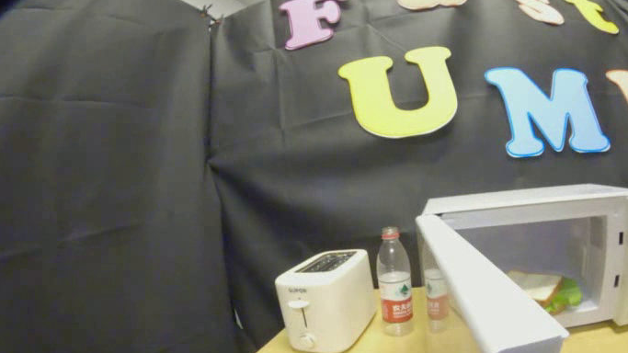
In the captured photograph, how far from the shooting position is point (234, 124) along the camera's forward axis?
0.999 m

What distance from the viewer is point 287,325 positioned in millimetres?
473

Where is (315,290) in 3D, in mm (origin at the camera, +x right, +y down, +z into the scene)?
(1, 212, 453)

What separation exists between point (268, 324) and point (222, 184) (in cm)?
58.9

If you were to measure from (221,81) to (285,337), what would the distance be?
1030 mm

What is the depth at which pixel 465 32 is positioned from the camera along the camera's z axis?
29.82 inches

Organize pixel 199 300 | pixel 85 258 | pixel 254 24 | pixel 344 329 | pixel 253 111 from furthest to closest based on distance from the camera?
pixel 254 24 → pixel 253 111 → pixel 199 300 → pixel 85 258 → pixel 344 329

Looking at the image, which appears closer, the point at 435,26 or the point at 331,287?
the point at 331,287

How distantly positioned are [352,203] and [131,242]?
2.054 ft

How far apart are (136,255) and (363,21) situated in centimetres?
111.2

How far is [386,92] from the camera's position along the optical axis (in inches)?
32.61

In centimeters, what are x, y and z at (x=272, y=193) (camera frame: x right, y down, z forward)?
(-12.8, 5.7, 90.6)

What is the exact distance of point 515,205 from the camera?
0.350 meters

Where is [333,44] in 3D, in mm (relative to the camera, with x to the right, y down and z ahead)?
(57, -541, 952)

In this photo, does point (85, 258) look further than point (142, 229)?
No

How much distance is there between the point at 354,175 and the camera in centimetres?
83.9

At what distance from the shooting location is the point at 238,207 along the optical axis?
0.959 m

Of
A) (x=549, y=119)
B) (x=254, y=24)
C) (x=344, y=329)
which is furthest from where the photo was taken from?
(x=254, y=24)

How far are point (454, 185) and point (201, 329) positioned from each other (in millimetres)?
881

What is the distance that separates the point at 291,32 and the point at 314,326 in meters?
1.120

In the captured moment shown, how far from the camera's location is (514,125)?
67.7 cm

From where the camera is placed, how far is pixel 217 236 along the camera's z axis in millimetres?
929

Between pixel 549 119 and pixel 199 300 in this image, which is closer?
pixel 549 119
